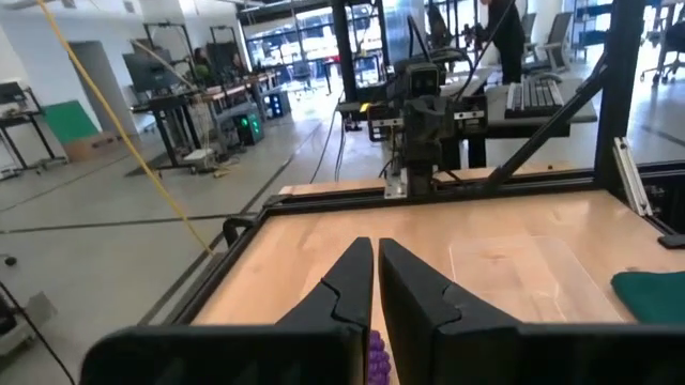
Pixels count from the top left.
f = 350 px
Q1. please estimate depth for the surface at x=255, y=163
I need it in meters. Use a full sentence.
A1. The depth of the surface at x=255, y=163 is 4.350 m.

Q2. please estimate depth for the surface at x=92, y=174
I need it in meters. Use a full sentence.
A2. The depth of the surface at x=92, y=174 is 5.141 m.

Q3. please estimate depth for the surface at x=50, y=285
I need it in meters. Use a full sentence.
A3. The depth of the surface at x=50, y=285 is 2.409 m.

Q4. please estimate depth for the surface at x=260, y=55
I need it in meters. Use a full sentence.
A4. The depth of the surface at x=260, y=55 is 5.387 m.

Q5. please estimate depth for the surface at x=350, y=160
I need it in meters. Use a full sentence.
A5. The depth of the surface at x=350, y=160 is 3.644 m.

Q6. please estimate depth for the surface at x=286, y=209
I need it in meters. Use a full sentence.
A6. The depth of the surface at x=286, y=209 is 0.825 m.

